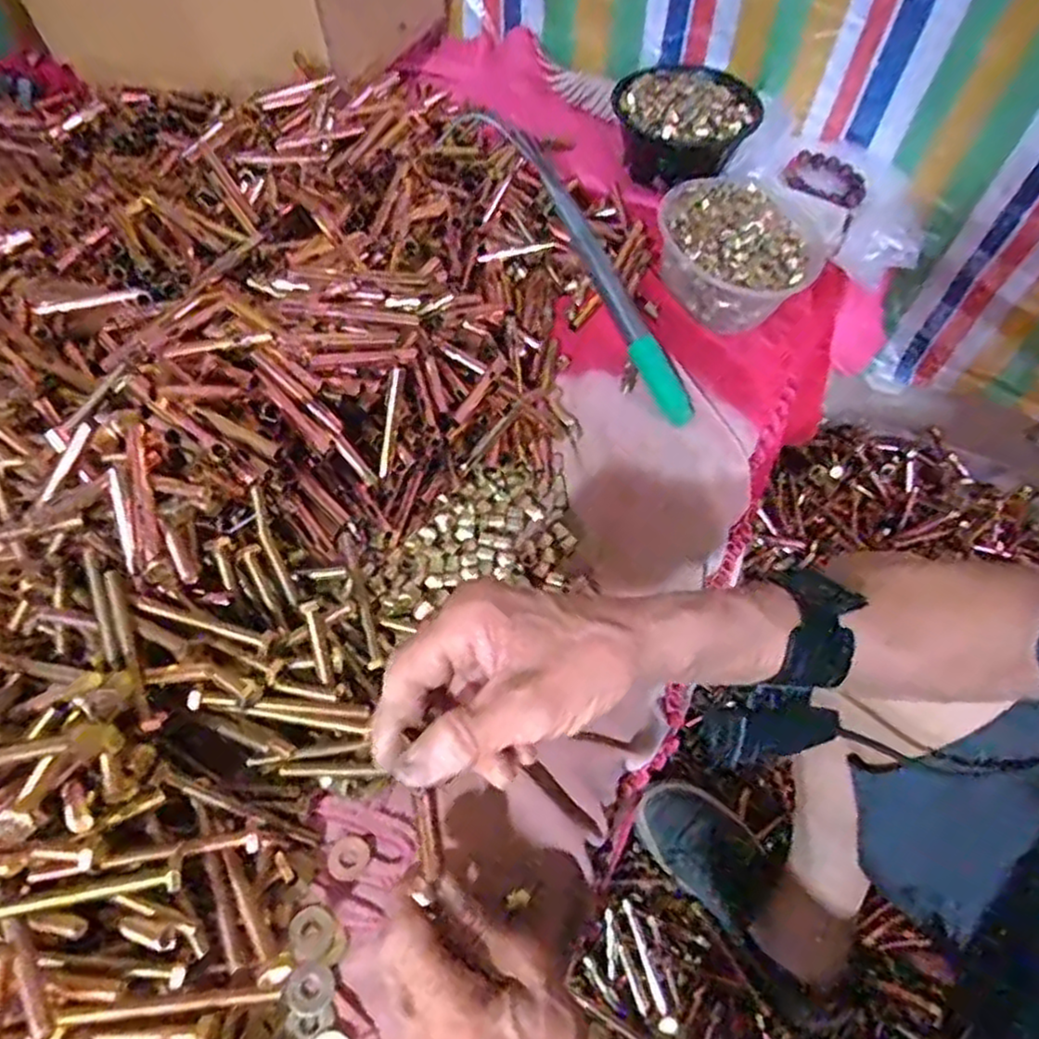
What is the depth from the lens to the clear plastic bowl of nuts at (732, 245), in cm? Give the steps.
Edges: (660, 255), (828, 255)
Real span parallel to the image plane ≈ 16.7 cm
Span in pixels = 828 − 660 = 168 px
Focal length ≈ 730 px
Depth = focal length × real span / span in pixels = 730 × 16.7 / 168 = 72.6 cm
